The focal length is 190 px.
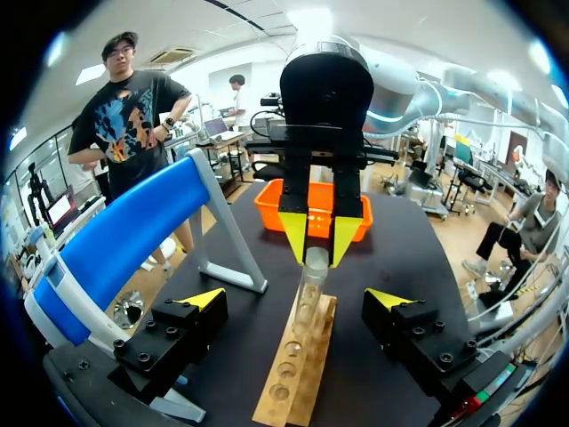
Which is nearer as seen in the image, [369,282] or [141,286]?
[369,282]

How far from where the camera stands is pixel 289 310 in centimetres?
32.3

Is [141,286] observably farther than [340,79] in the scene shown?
Yes

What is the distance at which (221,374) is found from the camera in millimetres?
212

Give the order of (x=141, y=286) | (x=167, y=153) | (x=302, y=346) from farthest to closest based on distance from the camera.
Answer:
1. (x=167, y=153)
2. (x=141, y=286)
3. (x=302, y=346)

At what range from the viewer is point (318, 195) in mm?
558

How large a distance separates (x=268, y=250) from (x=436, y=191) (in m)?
2.163

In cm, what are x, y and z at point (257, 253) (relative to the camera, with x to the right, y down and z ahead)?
(-8.5, 7.5, 44.0)

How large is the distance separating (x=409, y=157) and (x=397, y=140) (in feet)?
1.592

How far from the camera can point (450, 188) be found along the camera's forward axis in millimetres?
1744

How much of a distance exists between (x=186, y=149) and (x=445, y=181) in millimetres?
5793

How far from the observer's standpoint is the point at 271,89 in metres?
4.210

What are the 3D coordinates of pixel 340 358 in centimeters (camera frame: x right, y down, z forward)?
(7.6, 21.9, 24.1)

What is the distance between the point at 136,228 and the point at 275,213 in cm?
34.7

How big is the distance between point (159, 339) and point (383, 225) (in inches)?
22.56

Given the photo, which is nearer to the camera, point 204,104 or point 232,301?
point 232,301

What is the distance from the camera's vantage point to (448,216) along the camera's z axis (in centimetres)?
183.9

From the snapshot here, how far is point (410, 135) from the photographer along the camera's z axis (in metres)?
3.081

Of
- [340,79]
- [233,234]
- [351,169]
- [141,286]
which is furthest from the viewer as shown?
[141,286]

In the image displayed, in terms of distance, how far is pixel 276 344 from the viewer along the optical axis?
26.6 centimetres

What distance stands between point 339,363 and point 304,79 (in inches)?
13.89

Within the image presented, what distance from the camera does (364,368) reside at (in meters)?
0.219

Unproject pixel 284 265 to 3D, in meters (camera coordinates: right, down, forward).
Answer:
(-0.018, 0.096, 0.412)
